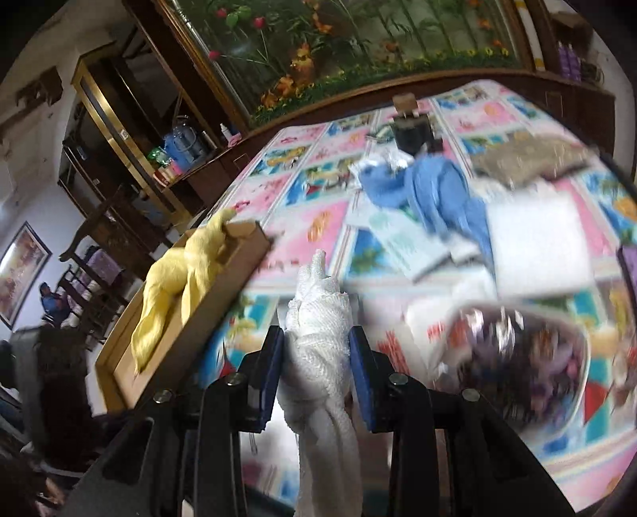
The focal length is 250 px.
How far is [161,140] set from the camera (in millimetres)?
1608

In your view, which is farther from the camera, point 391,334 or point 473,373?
point 391,334

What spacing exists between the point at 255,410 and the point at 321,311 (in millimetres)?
66

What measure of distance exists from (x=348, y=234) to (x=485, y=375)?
0.19 meters

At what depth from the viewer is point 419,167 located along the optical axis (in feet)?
0.55

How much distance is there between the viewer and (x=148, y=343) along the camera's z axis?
0.24 metres

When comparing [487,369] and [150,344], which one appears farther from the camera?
[150,344]

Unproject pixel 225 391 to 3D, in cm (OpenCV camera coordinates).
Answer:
(-2.8, 3.8, 6.5)

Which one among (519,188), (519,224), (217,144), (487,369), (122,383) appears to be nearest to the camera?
(487,369)

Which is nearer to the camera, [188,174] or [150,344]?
[150,344]

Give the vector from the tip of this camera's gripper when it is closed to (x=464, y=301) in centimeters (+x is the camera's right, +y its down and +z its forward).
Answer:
(10.1, -1.4, 1.8)

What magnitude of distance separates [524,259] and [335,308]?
11.9 centimetres

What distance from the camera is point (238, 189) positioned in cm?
48.1

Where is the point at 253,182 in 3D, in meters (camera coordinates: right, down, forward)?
(-0.130, -0.180, 0.475)

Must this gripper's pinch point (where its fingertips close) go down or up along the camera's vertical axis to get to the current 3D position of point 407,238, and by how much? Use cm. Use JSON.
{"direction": "up", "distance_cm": 6.3}

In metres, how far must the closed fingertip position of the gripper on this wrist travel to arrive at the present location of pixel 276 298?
0.11

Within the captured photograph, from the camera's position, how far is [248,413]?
63 millimetres

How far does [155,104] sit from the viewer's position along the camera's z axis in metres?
1.43

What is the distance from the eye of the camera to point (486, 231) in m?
0.14

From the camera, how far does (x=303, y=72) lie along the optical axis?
39.44 inches

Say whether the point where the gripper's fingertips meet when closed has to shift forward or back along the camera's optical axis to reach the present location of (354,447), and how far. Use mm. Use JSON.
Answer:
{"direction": "back", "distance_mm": 49}

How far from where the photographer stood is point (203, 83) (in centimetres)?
116.0

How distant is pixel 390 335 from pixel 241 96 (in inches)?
63.01

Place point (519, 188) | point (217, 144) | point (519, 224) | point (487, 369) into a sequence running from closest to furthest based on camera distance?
point (487, 369) → point (519, 224) → point (519, 188) → point (217, 144)

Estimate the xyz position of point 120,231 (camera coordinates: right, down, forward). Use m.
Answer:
(-0.817, -0.159, 0.775)

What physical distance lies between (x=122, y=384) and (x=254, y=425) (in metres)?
0.33

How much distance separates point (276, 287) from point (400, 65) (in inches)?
50.22
